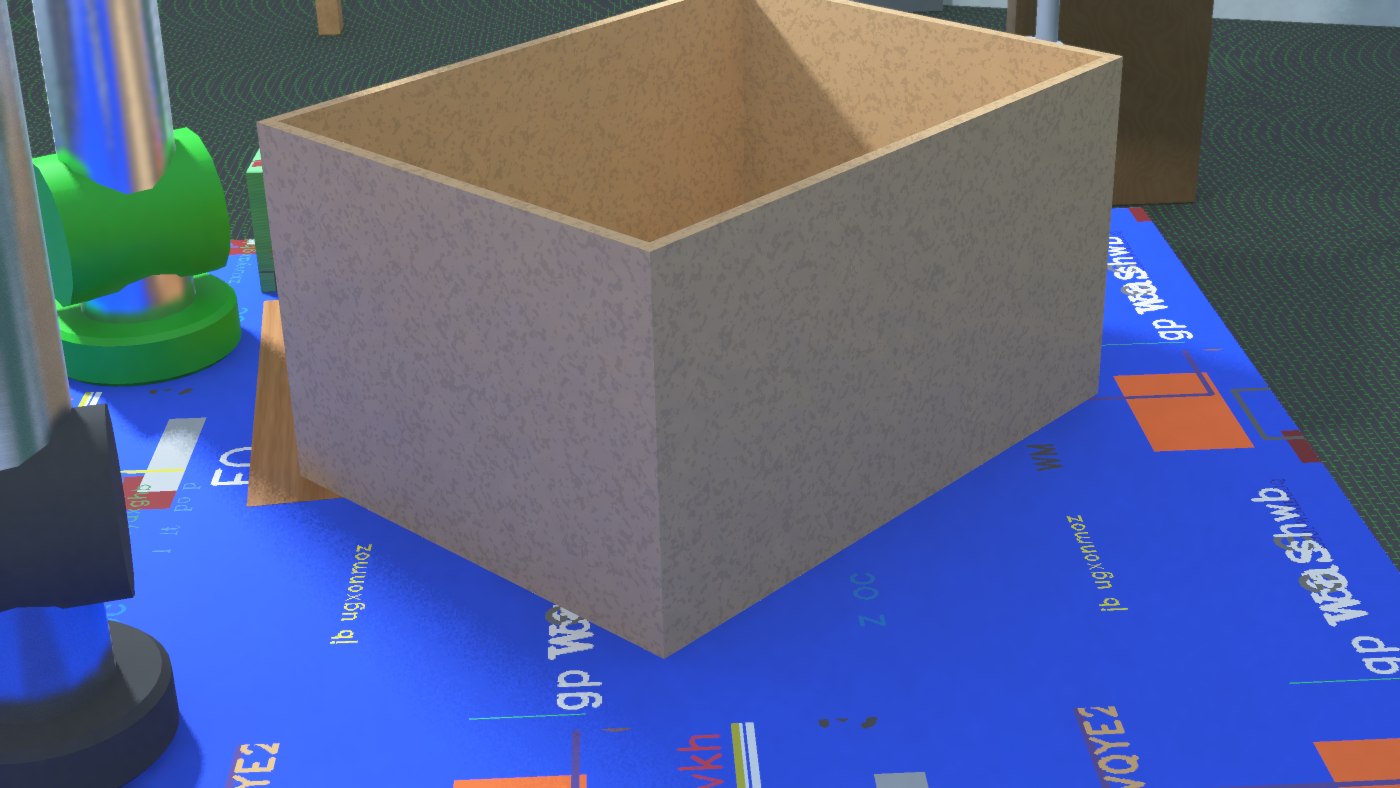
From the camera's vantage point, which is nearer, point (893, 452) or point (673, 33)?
point (893, 452)

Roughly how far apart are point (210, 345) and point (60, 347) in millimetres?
437

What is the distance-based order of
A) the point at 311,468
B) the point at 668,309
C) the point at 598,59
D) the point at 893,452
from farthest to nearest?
1. the point at 598,59
2. the point at 311,468
3. the point at 893,452
4. the point at 668,309

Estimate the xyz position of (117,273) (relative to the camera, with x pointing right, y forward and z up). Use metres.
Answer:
(-0.375, 1.268, 0.078)

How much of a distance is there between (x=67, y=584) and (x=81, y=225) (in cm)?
44.2

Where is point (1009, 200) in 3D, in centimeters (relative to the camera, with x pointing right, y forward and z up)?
(17.4, 110.8, 10.9)

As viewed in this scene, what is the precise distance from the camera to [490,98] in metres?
1.190

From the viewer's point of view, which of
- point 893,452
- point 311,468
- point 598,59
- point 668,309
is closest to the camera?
point 668,309

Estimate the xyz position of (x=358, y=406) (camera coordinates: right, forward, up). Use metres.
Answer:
(-0.192, 1.105, -0.007)

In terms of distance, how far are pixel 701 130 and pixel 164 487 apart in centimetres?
43.3

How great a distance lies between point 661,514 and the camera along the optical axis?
95.4 cm

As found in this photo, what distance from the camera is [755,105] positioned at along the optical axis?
1359 mm

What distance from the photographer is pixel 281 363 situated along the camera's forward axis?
131.9cm

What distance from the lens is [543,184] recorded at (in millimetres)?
1244

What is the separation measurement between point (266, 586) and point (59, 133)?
371mm

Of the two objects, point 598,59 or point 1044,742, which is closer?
point 1044,742

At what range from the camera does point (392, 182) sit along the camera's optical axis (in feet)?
3.316

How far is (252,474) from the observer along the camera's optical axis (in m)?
1.177

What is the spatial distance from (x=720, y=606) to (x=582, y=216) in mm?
359

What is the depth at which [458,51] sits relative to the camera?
418.2 centimetres

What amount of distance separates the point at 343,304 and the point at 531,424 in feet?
0.496

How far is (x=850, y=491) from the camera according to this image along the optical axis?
107.2cm
